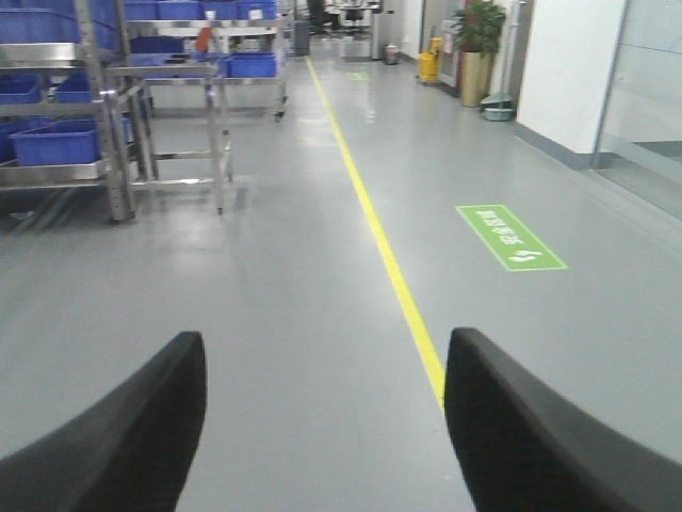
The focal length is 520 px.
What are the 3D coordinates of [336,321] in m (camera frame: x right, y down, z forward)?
(0.021, 0.318, 1.910)

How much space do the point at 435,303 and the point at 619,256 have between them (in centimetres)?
98.5

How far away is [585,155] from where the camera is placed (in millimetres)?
3511

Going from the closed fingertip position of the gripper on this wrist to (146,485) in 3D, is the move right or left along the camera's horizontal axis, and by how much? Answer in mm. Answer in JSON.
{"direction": "left", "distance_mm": 29}

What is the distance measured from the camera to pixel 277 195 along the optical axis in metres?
3.101

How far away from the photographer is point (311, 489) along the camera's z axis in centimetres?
126.7

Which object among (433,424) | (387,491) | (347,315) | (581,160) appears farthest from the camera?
(581,160)

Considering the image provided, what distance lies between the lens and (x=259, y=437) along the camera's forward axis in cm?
141.5

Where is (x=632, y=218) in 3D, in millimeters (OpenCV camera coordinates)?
(1585, -85, 2790)

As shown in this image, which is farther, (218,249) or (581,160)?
(581,160)

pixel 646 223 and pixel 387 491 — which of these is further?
pixel 646 223

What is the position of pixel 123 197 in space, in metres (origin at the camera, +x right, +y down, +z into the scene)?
(-1.074, -0.189, 2.734)

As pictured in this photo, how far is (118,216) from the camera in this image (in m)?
2.740

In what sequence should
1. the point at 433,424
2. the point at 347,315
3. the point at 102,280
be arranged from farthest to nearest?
1. the point at 102,280
2. the point at 347,315
3. the point at 433,424

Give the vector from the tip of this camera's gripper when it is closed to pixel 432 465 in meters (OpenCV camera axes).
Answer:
(0.254, 0.550, 1.209)

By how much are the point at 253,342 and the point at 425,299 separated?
0.693m

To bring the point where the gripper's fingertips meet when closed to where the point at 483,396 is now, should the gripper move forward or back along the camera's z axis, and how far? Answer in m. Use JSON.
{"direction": "back", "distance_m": 0.022}

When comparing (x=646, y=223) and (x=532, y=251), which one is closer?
(x=532, y=251)

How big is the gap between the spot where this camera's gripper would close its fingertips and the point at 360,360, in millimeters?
1634

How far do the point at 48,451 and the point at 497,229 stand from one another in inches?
107.18

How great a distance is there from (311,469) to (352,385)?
0.329m

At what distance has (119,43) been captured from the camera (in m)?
2.999

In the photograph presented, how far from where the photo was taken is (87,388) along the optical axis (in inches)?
62.84

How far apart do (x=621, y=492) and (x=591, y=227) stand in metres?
2.919

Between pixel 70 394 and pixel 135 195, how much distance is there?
1732 millimetres

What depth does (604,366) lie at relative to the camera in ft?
5.526

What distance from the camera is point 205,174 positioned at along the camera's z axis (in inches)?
136.31
